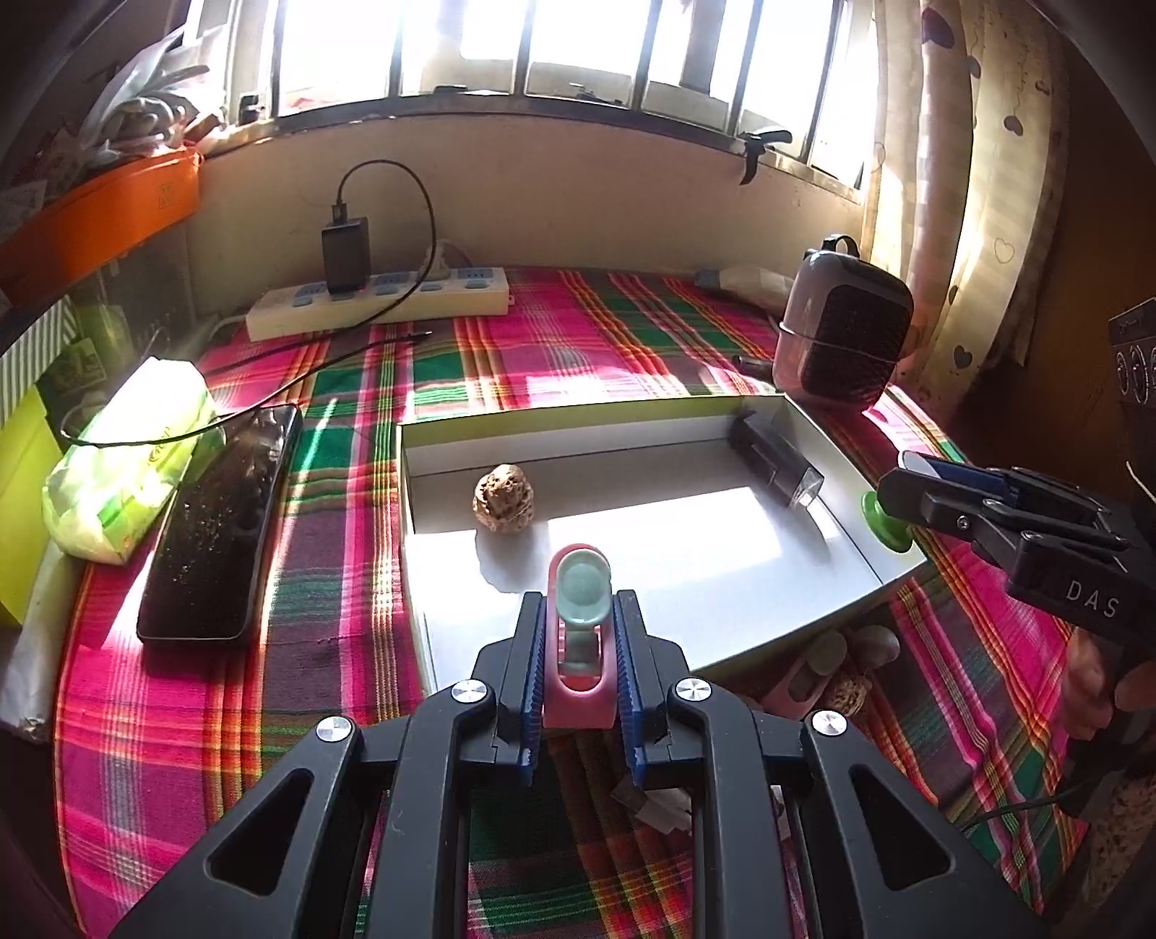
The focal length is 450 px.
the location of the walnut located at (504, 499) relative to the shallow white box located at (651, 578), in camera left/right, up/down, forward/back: 6.5 centimeters left, 3.6 centimeters up and 1.0 centimeters back
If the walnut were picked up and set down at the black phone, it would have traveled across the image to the left.
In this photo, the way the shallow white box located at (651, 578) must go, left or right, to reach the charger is left.
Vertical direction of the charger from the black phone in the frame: up
